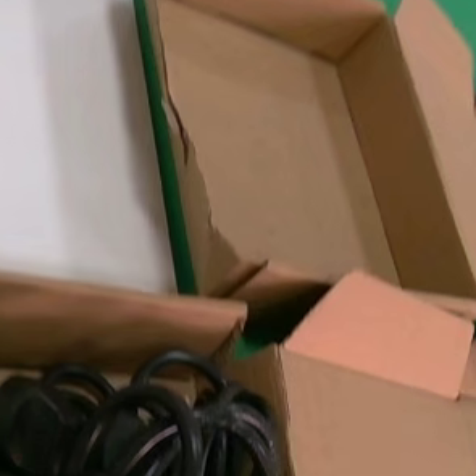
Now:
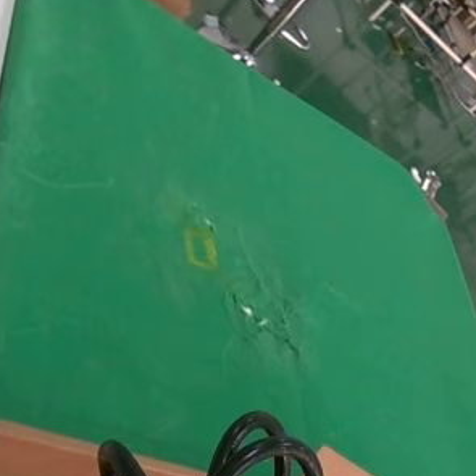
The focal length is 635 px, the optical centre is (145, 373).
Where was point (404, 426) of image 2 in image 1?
[470, 30]
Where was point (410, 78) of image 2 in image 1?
out of view
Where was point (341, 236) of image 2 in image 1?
out of view
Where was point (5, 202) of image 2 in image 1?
out of view
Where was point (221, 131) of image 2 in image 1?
out of view
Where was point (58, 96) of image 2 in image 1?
out of view
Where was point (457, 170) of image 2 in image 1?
out of view
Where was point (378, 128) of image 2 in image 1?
out of view
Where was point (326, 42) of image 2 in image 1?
out of view
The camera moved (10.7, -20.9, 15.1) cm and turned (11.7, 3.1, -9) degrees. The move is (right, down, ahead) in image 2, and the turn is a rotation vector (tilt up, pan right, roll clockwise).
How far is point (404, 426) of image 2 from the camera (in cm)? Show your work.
Match in image 1: (470, 30)
Lens distortion: too large to triangulate
Depth ≈ 56.4 cm
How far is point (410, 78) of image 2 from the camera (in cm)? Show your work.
Match in image 1: out of view, so can't triangulate
Depth ≈ 381.7 cm
